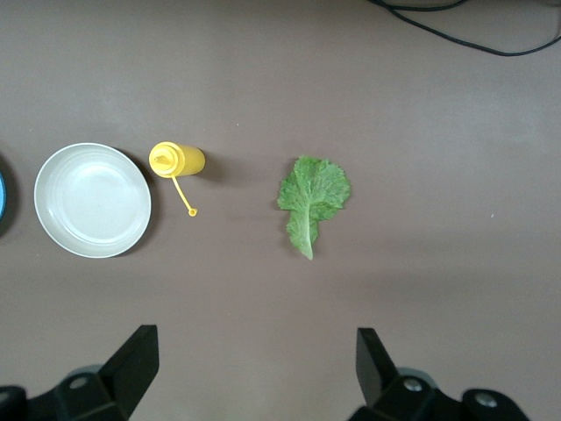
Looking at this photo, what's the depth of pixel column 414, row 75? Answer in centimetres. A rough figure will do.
Around 57 cm.
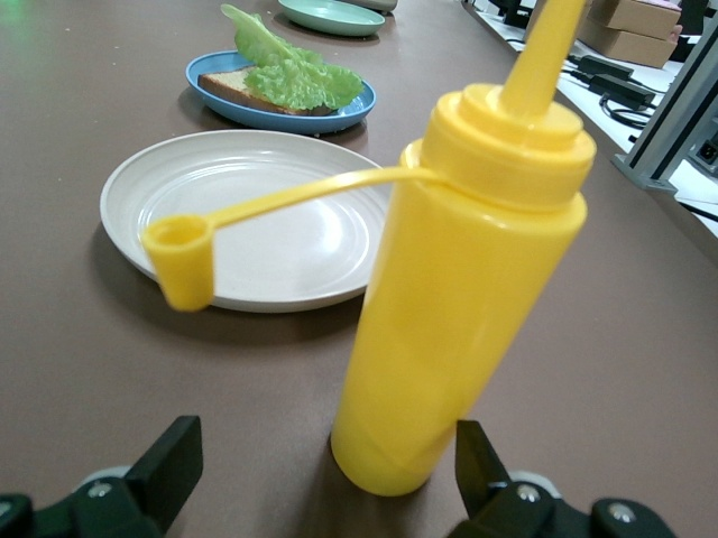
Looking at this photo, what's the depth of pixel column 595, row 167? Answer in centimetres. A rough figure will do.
Around 50 cm.
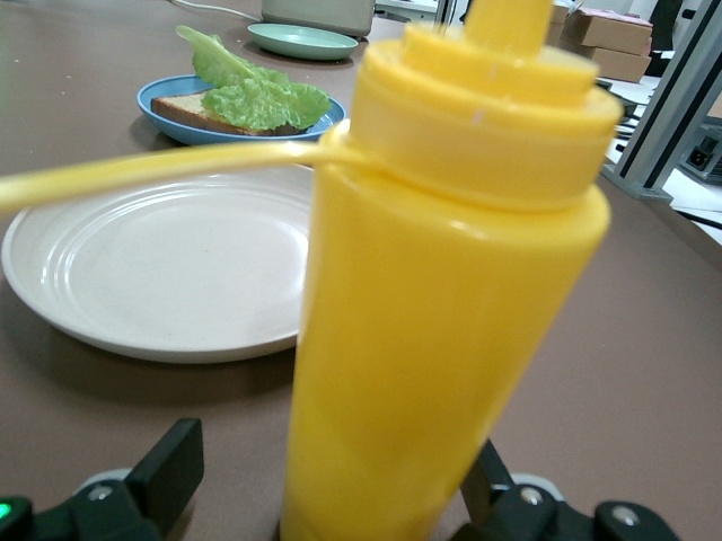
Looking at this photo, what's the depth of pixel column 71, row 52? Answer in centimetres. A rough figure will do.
Around 57 cm.
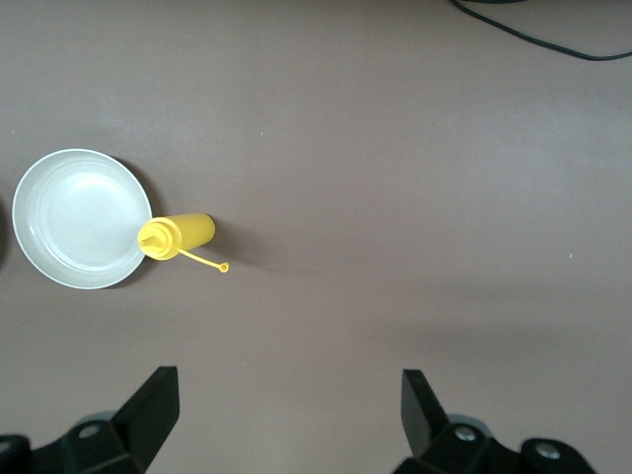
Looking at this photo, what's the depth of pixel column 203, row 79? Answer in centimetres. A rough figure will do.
Around 53 cm.
